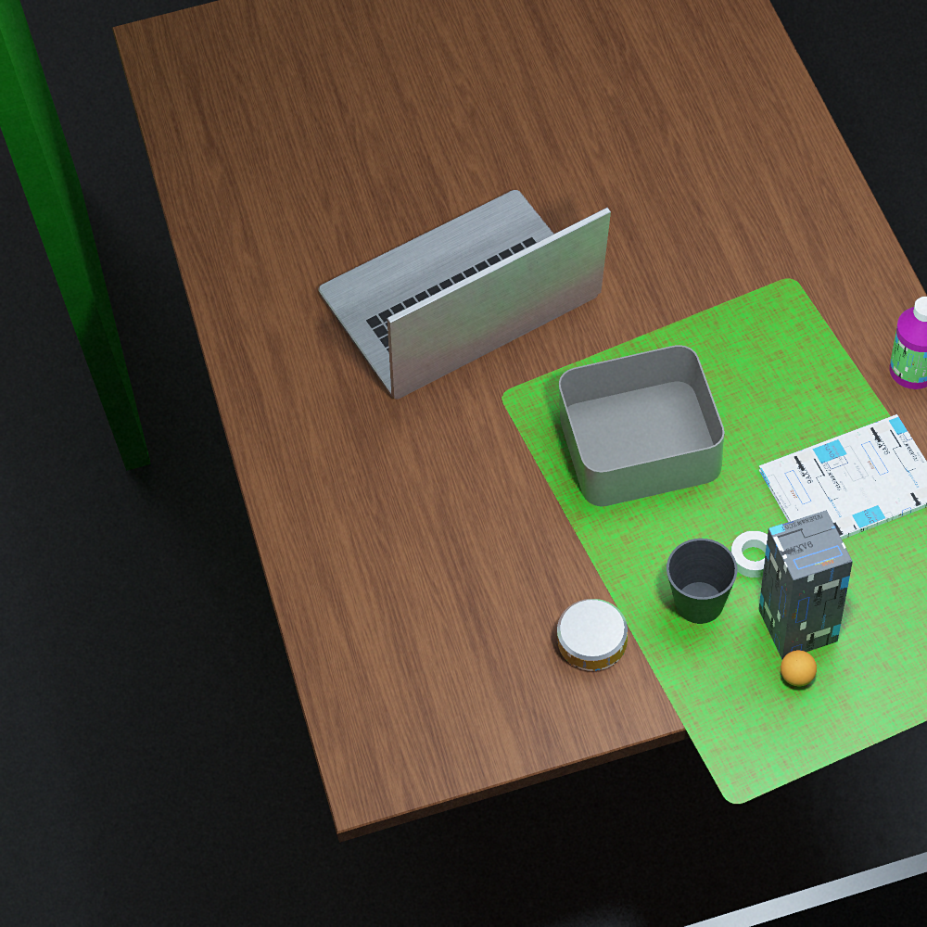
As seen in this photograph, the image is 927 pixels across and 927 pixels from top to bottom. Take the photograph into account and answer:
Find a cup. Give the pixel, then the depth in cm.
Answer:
[701, 578], 256.6 cm

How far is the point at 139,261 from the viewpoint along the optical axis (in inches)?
151.96

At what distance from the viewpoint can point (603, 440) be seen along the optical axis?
2.695 metres

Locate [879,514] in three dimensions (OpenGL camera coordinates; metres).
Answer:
(0.520, -0.063, -2.602)

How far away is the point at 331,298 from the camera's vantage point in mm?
2839

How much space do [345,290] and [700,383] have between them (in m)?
0.513

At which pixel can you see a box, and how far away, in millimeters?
[805, 583], 2364 millimeters

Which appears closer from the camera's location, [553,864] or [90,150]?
[553,864]

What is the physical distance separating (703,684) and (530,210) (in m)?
0.761

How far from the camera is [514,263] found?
261.8 centimetres

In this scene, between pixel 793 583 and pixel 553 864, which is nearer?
pixel 793 583

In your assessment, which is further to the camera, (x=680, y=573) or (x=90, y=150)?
(x=90, y=150)

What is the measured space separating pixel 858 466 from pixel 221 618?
122.9 centimetres

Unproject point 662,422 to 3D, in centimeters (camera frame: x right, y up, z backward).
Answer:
(25.8, 5.4, -270.5)

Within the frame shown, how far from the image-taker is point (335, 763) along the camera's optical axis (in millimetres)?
2474

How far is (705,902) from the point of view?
3.120m

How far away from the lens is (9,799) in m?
3.283

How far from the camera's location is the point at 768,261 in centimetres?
284.1

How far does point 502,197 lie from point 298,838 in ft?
3.428
